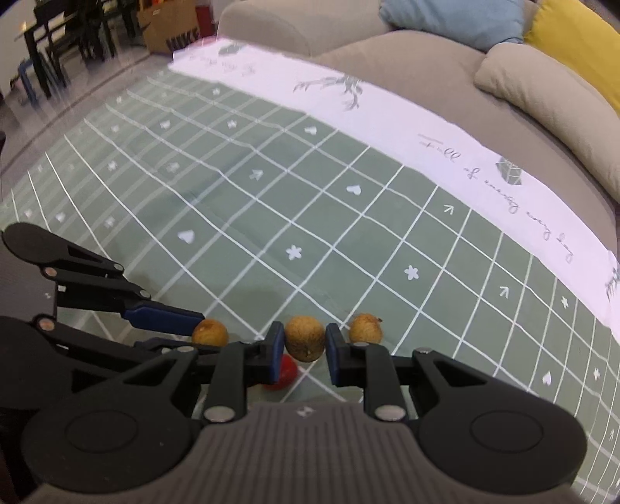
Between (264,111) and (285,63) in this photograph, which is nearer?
(264,111)

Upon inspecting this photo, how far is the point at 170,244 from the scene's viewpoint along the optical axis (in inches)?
10.03

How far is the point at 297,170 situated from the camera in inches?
11.79

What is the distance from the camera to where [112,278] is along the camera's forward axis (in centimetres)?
14.0

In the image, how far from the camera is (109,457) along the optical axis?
0.034 m

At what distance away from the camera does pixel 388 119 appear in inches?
13.82

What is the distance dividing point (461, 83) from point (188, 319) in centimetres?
57.7

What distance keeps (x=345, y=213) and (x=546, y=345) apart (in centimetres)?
25.3

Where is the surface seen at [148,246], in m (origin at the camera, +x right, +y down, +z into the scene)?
(-0.154, -0.015, 0.253)

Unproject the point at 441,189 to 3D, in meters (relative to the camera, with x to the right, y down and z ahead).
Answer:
(0.152, -0.081, 0.295)

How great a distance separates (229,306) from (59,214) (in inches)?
11.13

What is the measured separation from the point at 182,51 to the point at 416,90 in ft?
1.735

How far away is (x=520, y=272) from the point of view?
249mm

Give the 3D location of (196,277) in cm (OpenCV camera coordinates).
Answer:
(-9.6, 1.4, 24.2)

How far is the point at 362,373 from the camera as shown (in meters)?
0.097

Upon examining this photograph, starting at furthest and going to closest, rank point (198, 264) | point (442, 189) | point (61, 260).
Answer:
point (442, 189)
point (198, 264)
point (61, 260)

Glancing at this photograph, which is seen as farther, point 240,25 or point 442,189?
point 240,25

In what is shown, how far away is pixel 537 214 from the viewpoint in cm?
28.8

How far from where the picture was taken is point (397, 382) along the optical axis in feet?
0.235

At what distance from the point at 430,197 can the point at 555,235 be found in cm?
19.5

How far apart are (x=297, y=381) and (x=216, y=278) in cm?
10.9

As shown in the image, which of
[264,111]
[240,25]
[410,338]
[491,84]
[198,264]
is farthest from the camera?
[240,25]

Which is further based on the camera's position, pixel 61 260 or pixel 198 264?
pixel 198 264
